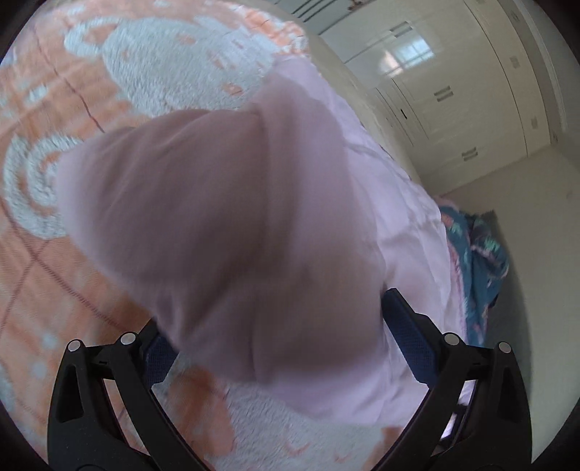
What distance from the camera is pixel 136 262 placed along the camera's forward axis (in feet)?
0.237

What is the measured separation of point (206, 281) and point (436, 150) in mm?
2790

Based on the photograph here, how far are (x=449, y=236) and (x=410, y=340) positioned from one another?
111.5 cm

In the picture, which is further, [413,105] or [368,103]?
[413,105]

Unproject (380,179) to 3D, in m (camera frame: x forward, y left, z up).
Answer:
(0.137, -0.060, 0.034)

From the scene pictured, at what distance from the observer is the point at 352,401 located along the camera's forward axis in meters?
0.084

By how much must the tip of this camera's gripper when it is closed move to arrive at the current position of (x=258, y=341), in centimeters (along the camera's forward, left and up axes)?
(-5.4, 1.2, -0.7)

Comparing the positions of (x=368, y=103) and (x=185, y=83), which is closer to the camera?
(x=185, y=83)

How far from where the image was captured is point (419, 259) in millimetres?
130

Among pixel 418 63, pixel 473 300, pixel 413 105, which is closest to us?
pixel 473 300

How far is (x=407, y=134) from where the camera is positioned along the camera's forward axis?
2081 millimetres

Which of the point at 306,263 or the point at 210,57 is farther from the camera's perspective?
the point at 210,57

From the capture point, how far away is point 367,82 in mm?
1830

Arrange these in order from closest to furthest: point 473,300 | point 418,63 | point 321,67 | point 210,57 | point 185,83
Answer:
point 185,83, point 210,57, point 321,67, point 473,300, point 418,63

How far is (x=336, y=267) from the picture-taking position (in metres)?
0.087

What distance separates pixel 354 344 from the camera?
8.2 centimetres

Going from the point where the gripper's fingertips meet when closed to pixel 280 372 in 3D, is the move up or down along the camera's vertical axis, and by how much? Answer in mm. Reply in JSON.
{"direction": "down", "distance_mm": 22}

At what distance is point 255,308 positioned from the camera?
0.079 meters

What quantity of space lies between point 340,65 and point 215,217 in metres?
1.178

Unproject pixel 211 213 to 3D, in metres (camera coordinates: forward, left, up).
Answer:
(0.077, 0.029, 0.006)

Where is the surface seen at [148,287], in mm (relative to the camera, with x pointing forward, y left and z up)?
(73, 56, -23)

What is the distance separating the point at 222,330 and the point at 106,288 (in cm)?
6.9

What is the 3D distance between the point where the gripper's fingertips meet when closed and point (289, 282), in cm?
5.0

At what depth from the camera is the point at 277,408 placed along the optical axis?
99 mm

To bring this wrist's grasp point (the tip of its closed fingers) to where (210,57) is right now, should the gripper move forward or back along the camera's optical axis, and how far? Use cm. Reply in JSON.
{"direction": "forward", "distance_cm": 5.6}

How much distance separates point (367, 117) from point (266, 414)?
2.835ft
